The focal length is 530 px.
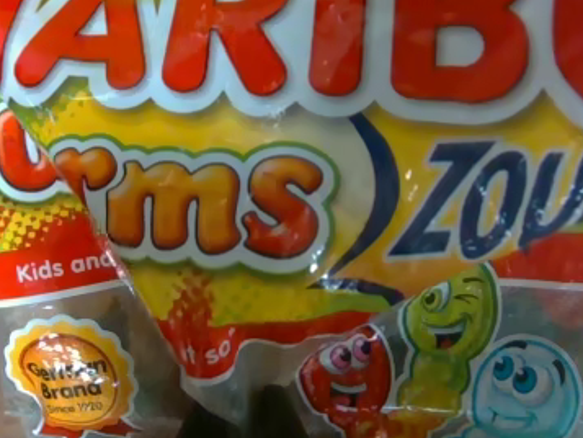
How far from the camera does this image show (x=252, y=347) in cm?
8.1

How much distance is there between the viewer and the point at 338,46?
7.3 cm

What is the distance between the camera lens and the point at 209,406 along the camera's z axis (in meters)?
0.081

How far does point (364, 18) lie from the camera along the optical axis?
73 mm

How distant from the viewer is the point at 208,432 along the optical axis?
75mm

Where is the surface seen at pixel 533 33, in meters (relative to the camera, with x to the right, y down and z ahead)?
(0.032, -0.025, 0.075)

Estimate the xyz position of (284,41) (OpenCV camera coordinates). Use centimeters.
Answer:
(-0.1, -2.4, 7.3)

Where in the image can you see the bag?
[337, 192]

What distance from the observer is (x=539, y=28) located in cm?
7.5

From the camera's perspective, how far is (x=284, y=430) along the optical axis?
0.072m

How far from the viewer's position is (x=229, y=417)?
0.261 feet
